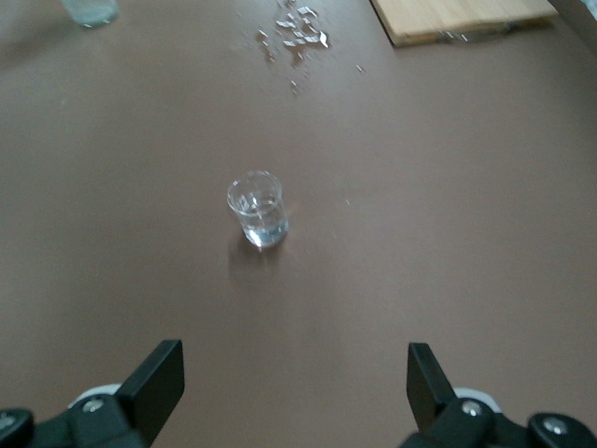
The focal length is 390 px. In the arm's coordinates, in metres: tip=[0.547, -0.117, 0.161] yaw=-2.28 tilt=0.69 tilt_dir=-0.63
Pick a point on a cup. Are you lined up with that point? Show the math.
Cup: at (255, 202)
Where the gripper would land, going straight down: (324, 399)
Error right in the image ≈ -0.069 m
Error up in the image ≈ 0.188 m
Image right, in the arm's axes = (cos(yaw), sin(yaw)) = (cos(-2.28), sin(-2.28)) = (-0.651, -0.759)
Image up, in the arm's axes = (-sin(yaw), cos(yaw)) = (0.759, -0.651)
Move = error right · image right + error up · image up = -0.069 · (-0.651, -0.759) + 0.188 · (0.759, -0.651) = (0.188, -0.070) m
Target = tip + move = (0.547, -0.117) + (0.188, -0.070) = (0.735, -0.187) m
Length of the move = √(0.188² + (-0.070)²) = 0.201 m
Lined up (within 0.02 m)? 0.201 ≥ 0.02, so no
